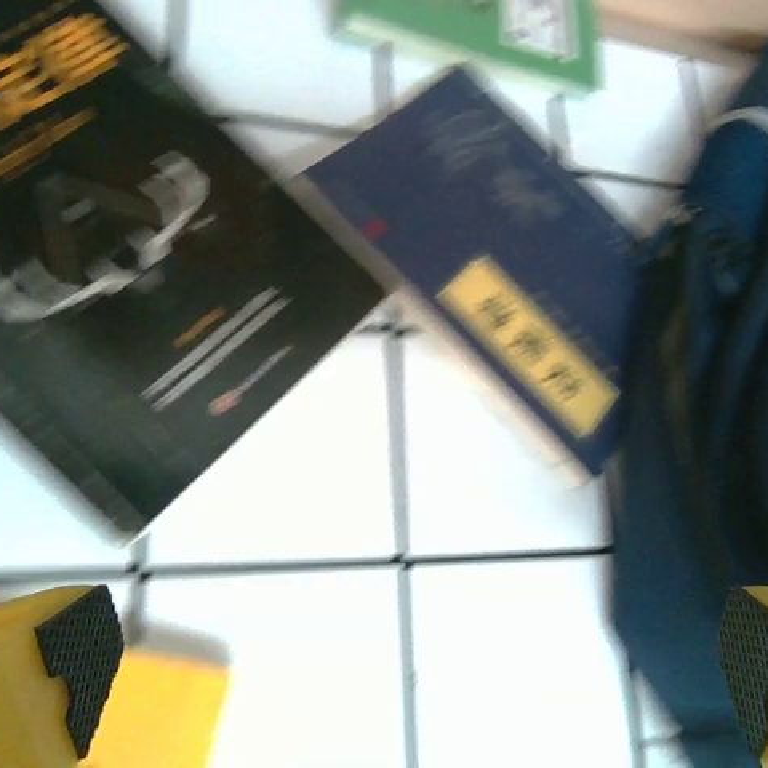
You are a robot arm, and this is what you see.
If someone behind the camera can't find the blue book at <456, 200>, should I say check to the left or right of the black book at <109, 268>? Right
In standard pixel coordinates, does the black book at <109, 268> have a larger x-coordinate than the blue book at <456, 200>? No
